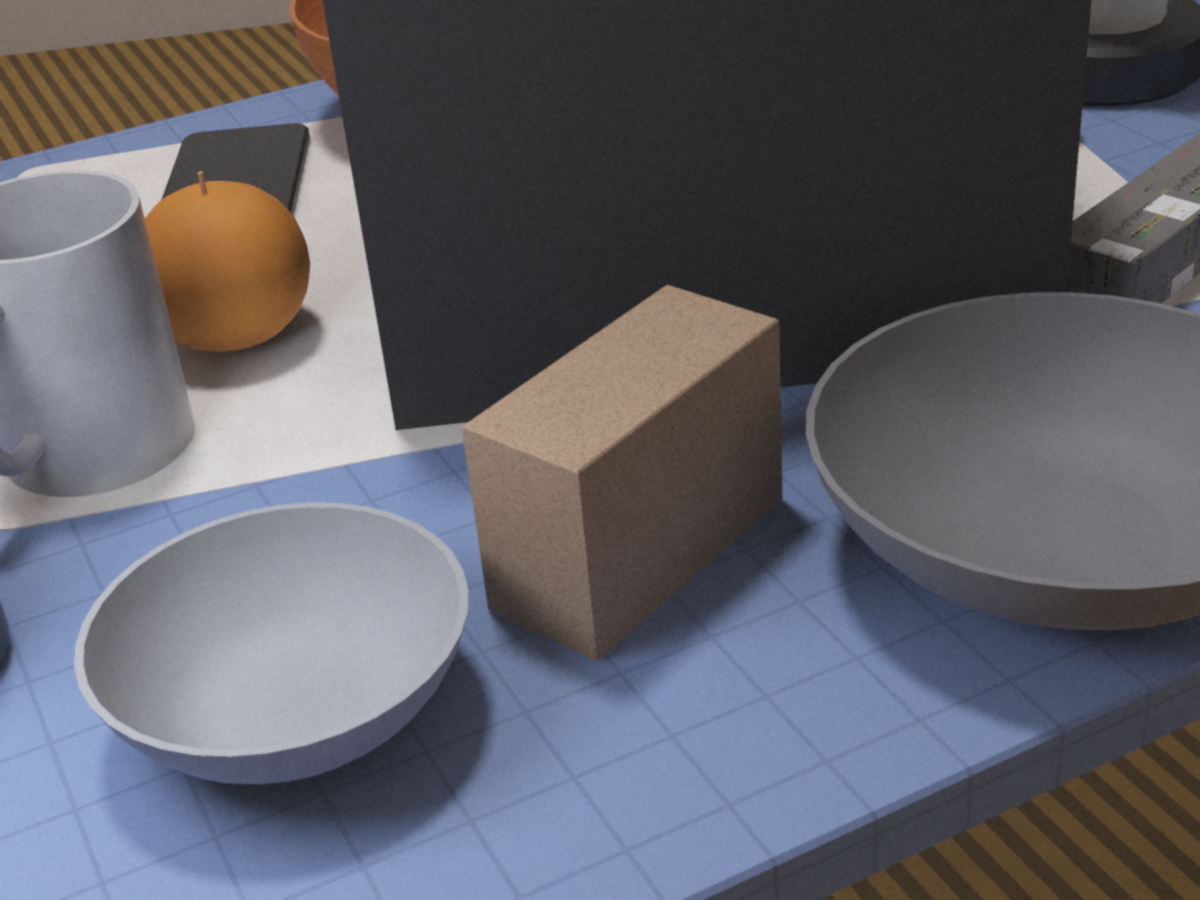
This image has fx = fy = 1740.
**Question:** Next: the bowl seen at (1025, 455) or the box seen at (626, 467), which is closer to the camera? Answer in a sentence.
**Answer:** The box is nearer.

**Question:** how far apart the spot at pixel (315, 449) and the bowl seen at (1025, 455)
I need it in millimetres. Tell me briefly.
**Answer:** Just about 304 millimeters.

**Question:** How distant is the box seen at (626, 467) from the spot at pixel (46, 263)? I need it in millimetres. Answer in a sentence.
**Answer:** It's about 254 millimeters.

**Question:** Find the distance between the spot at pixel (1079, 199) and the camera. I need it in millimetres. Tell me briefly.
**Answer:** Estimated at 906 millimeters.

**Question:** Could you estimate how far the spot at pixel (441, 660) is from the camera? I need it in millimetres. Answer in a sentence.
**Answer:** Its depth is about 575 millimeters.

